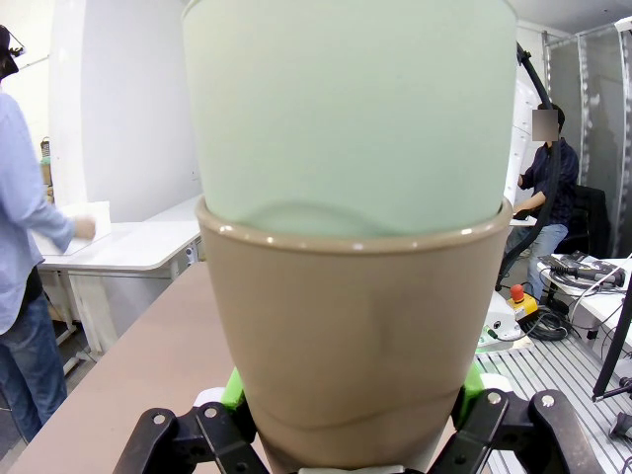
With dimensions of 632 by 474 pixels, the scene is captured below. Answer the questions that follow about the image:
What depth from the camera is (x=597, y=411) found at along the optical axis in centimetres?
51.0

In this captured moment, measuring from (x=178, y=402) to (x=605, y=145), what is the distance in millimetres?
3608

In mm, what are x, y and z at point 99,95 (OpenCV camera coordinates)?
(-1316, -897, 1752)

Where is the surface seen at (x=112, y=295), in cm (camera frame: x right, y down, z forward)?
(-124.3, 31.4, 191.3)

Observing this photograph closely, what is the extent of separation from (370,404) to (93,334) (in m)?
2.410

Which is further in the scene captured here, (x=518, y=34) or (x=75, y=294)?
(x=518, y=34)

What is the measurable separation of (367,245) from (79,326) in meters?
2.935

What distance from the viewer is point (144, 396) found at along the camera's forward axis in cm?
46.3

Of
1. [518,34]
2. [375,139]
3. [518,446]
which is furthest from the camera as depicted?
[518,34]

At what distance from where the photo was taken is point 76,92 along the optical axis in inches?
61.65

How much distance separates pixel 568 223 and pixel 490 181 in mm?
2596

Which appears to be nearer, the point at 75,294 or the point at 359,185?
the point at 359,185

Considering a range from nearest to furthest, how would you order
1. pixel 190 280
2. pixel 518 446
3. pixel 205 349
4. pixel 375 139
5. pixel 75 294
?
pixel 375 139
pixel 518 446
pixel 205 349
pixel 190 280
pixel 75 294

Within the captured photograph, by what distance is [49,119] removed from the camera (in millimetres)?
1607

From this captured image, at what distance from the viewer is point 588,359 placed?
684 millimetres

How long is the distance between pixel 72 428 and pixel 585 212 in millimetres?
2902

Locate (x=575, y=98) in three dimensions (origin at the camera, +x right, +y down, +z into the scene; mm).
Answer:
(2654, -1501, 2792)

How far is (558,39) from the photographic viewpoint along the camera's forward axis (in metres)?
2.904

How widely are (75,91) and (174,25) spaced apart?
5.011ft

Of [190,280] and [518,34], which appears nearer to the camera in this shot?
[190,280]

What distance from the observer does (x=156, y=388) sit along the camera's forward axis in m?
0.483

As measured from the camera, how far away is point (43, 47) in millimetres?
2708

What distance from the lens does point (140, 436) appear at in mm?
79
